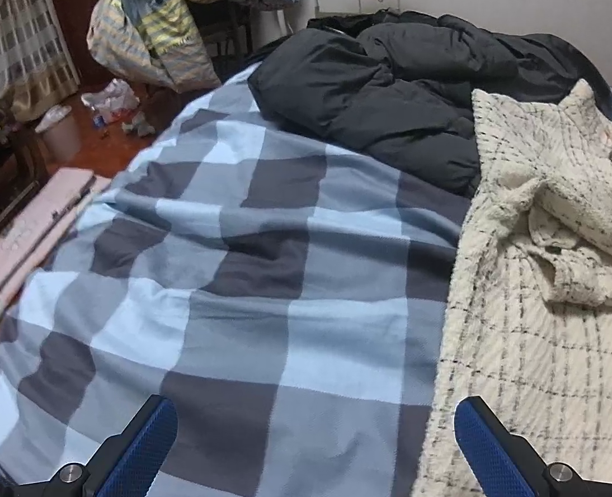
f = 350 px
spatial distance pixel column 215, row 30 to the black padded jacket at column 400, row 77	126.0 centimeters
pixel column 133, row 154 depth from viewpoint	151.4 centimeters
pixel column 418, row 214 distance from viewpoint	28.4 centimeters
